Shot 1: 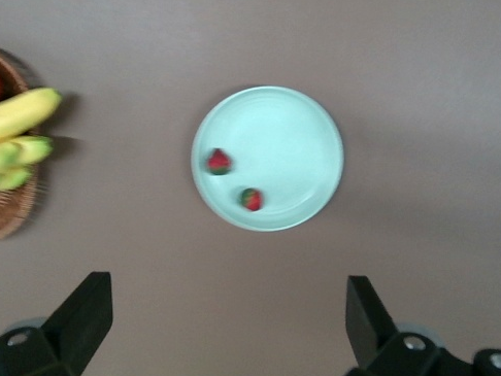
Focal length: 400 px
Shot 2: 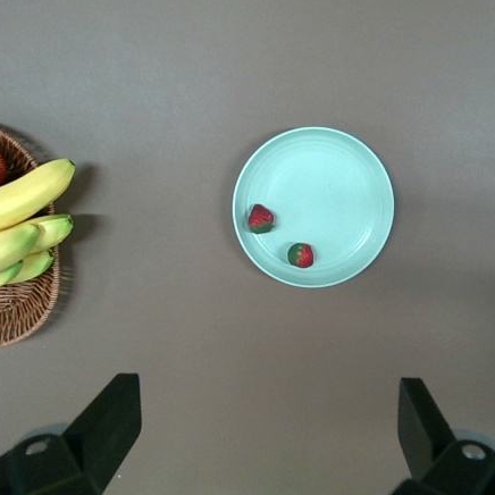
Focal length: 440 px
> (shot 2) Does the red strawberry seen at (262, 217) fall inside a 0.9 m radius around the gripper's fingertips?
yes
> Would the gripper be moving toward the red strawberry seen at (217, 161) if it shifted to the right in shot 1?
no
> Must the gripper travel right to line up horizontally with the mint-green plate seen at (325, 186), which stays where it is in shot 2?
yes
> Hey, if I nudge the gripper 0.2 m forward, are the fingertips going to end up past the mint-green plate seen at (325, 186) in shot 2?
no
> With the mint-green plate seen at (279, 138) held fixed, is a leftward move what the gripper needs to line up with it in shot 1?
no
